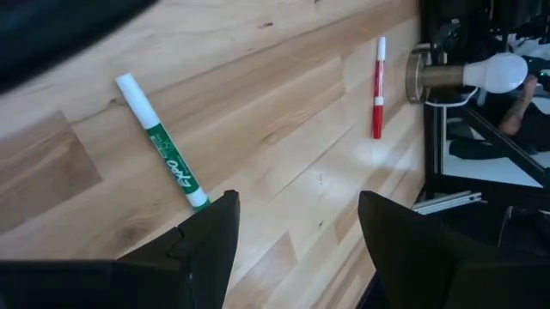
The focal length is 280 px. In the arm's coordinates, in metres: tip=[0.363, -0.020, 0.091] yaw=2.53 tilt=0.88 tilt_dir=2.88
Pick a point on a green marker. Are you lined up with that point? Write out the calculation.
Green marker: pixel (163, 152)
Going straight down, the gripper lands at: (179, 180)
Offset right in the image ≈ -0.009 m
Offset up in the image ≈ 0.018 m
Image right, in the arm's axes = (cos(yaw), sin(yaw)) = (cos(2.53), sin(2.53)) = (-0.819, 0.574)
Image up, in the arm's axes = (-sin(yaw), cos(yaw)) = (-0.574, -0.819)
Move = offset right * image right + offset up * image up = -0.009 * (-0.819, 0.574) + 0.018 * (-0.574, -0.819) = (-0.003, -0.020) m
New position = tip + move = (0.363, -0.020) + (-0.003, -0.020) = (0.360, -0.040) m
Distance to move = sqrt((-0.003)^2 + (-0.020)^2) = 0.02022 m
Lined up (within 0.02 m)? 0.02022 >= 0.02, so no
